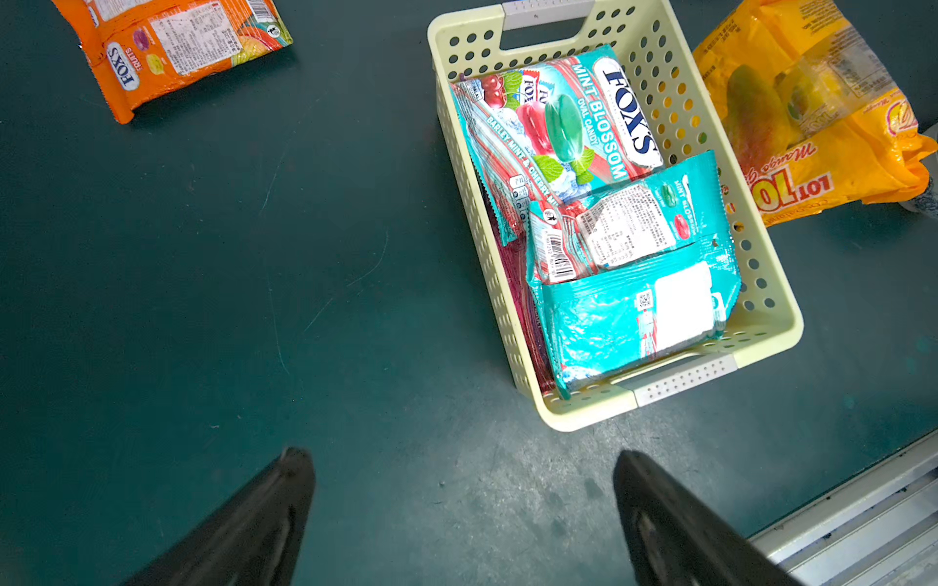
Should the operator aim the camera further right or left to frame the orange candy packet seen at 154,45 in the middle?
Left

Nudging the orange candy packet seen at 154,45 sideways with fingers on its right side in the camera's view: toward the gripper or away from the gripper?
Away from the gripper

